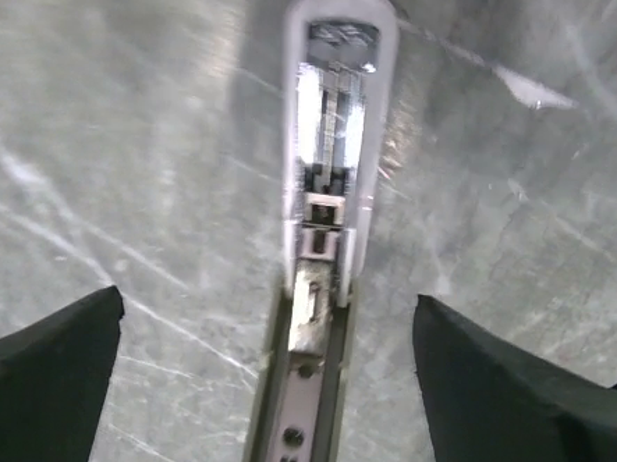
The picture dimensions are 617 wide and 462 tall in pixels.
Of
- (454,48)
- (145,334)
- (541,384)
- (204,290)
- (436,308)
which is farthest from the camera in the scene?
(145,334)

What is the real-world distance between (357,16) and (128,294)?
0.549ft

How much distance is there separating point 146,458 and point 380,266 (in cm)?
25.5

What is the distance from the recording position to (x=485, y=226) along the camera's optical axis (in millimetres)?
193

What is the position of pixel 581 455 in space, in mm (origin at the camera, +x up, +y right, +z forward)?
(-27, 32, 65)

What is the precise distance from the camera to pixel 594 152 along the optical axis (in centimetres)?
16.8

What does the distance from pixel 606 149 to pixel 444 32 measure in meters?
0.062

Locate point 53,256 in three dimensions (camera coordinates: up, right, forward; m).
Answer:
(-0.012, -0.116, 0.242)

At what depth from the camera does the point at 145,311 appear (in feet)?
0.844

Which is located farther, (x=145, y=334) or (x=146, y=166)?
(x=145, y=334)

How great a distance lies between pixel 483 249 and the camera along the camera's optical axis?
20.0 cm

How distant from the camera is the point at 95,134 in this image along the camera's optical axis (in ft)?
0.632

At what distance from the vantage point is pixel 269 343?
0.593 feet

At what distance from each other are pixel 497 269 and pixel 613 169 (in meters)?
0.053

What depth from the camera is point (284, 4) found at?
0.501 ft

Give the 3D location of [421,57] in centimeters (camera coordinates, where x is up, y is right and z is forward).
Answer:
(4.9, 3.2, 15.7)

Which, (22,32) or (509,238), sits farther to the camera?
(509,238)

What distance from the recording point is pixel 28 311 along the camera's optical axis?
10.78 inches

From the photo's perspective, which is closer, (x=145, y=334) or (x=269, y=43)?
(x=269, y=43)

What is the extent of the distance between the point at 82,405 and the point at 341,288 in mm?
88

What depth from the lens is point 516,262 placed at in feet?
0.661

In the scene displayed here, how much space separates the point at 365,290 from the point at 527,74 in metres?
0.104

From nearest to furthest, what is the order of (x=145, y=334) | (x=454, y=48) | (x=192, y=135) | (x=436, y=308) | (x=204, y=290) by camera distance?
(x=436, y=308)
(x=454, y=48)
(x=192, y=135)
(x=204, y=290)
(x=145, y=334)
